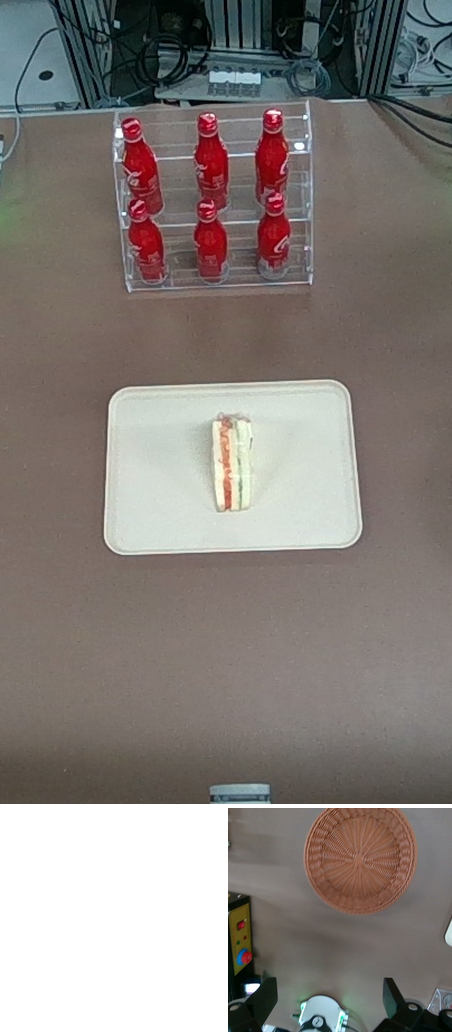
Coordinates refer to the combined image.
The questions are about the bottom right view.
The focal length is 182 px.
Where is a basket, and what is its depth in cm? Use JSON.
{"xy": [360, 857], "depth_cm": 50.6}
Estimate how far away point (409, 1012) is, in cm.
9.9
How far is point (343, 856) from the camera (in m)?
0.509
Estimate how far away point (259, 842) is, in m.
0.534
